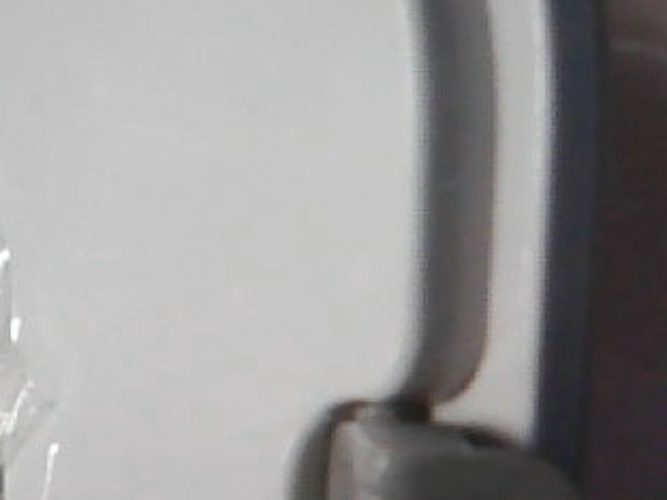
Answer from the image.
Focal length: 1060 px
The front-to-back separation from point <490, 313> back to the white lid located at <69, 163> is 4.0cm.
Seen from the camera, point <593, 407> lies at a depth of 10.3cm.
The photo places point <479, 5> at a depth of 9.7cm.
The estimated depth of point <512, 419> from the camera is 9.5cm.
The distance separating point <18, 471> and point <479, 261> is roughly 10.6cm.
The estimated depth of point <479, 261> from the camera is 9.9cm.
The Euclidean distance from the white lid located at <69, 163> to point <479, 5> measures 6.3cm.
The depth of point <18, 471> is 17.6cm.
